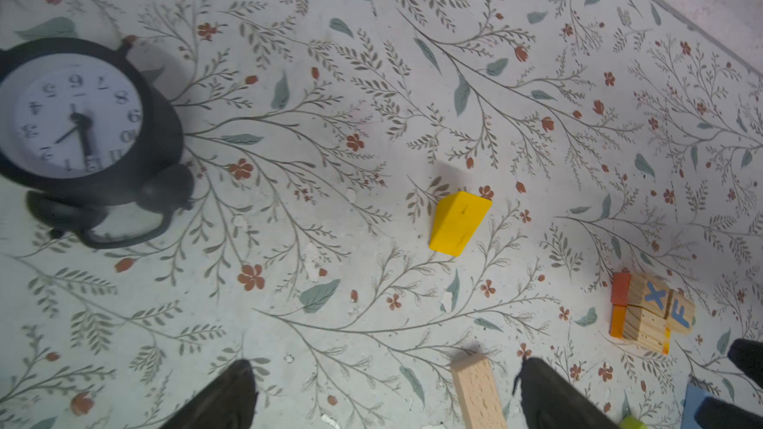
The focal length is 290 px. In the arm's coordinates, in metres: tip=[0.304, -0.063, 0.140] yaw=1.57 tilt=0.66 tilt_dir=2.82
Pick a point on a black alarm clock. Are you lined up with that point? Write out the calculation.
Black alarm clock: at (76, 132)
Where the gripper would land if lowered vertically: (346, 308)
Offset right in the image ≈ -0.166 m
Offset up in the image ≈ 0.106 m
Image right, in the arm's axes = (cos(yaw), sin(yaw)) = (cos(1.57), sin(1.57)) = (0.001, 1.000)
Image up, in the arm's axes = (-sin(yaw), cos(yaw)) = (-1.000, 0.001)
Move = offset right * image right + offset up * image up = -0.166 * (0.001, 1.000) + 0.106 * (-1.000, 0.001) = (-0.106, -0.166) m
New position = tip + move = (0.304, -0.063) + (-0.106, -0.166) = (0.198, -0.229) m
Length of the move = sqrt((-0.106)^2 + (-0.166)^2) = 0.197 m
Lined up (within 0.02 m)? 0.197 >= 0.02, so no
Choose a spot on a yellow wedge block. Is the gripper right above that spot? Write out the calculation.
Yellow wedge block: at (459, 222)
Where the gripper would land if lowered vertically: (346, 308)
Offset right in the image ≈ 0.087 m
Offset up in the image ≈ 0.062 m
Image right, in the arm's axes = (cos(yaw), sin(yaw)) = (cos(1.57), sin(1.57)) = (0.001, 1.000)
Image up, in the arm's axes = (-sin(yaw), cos(yaw)) = (-1.000, 0.001)
Move = offset right * image right + offset up * image up = 0.087 * (0.001, 1.000) + 0.062 * (-1.000, 0.001) = (-0.062, 0.087) m
New position = tip + move = (0.304, -0.063) + (-0.062, 0.087) = (0.242, 0.024) m
Length of the move = sqrt((-0.062)^2 + 0.087^2) = 0.107 m
Lined up (within 0.02 m)? 0.107 >= 0.02, so no
